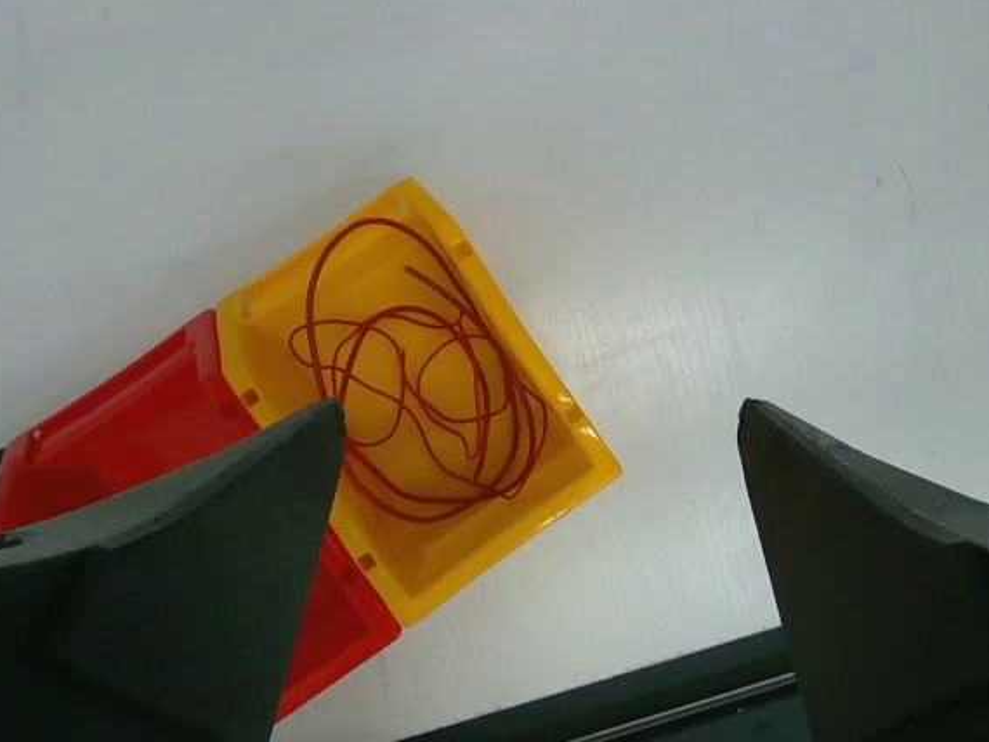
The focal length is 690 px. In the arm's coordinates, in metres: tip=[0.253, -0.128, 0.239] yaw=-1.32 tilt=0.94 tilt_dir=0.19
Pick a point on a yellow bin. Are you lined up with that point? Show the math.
Yellow bin: at (417, 564)
Going straight down, the gripper lands at: (512, 393)
Error right in the picture ≈ -0.046 m
Error up in the picture ≈ -0.080 m
Picture right, in the arm's axes = (cos(yaw), sin(yaw)) = (cos(-1.32), sin(-1.32)) = (0.248, -0.969)
Picture up, in the arm's axes = (-sin(yaw), cos(yaw)) = (0.969, 0.248)
Move = error right * picture right + error up * picture up = -0.046 * (0.248, -0.969) + (-0.080) * (0.969, 0.248) = (-0.089, 0.025) m
Target = tip + move = (0.253, -0.128) + (-0.089, 0.025) = (0.164, -0.103) m
Length of the move = sqrt((-0.089)^2 + 0.025^2) = 0.092 m
Lined up (within 0.02 m)? 0.092 >= 0.02, so no
